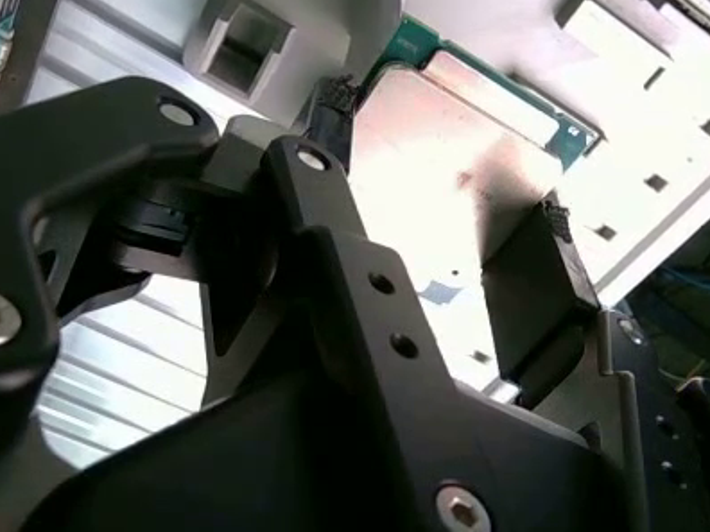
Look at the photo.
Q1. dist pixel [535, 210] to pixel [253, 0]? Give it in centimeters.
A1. About 23.5 centimeters, straight-line.

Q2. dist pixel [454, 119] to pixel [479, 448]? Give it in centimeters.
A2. About 8.2 centimeters, straight-line.

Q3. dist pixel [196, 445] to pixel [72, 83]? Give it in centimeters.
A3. About 34.9 centimeters, straight-line.

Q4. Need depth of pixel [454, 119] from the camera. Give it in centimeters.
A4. 14.1 centimeters or so.

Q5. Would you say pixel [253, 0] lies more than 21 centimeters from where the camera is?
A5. Yes

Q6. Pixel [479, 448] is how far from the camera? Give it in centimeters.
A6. It's roughly 7.5 centimeters from the lens.

